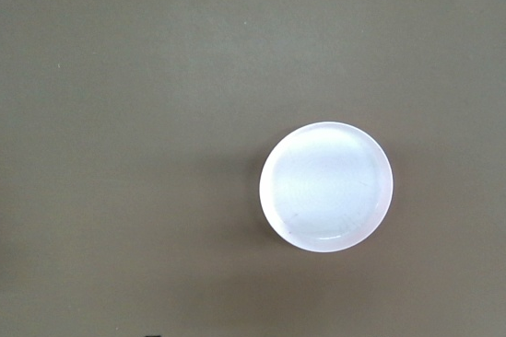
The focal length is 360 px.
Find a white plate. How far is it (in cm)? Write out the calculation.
Pixel: (326, 186)
Endpoints: (259, 187), (393, 187)
Size in pixels = 393 - 259 = 134 px
Physical size ~ 18.7 cm
Depth = focal length * physical size / size in pixels = 360 * 18.7 / 134 = 50.2 cm
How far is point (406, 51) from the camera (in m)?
0.461
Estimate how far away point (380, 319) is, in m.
0.586
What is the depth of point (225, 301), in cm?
56.2
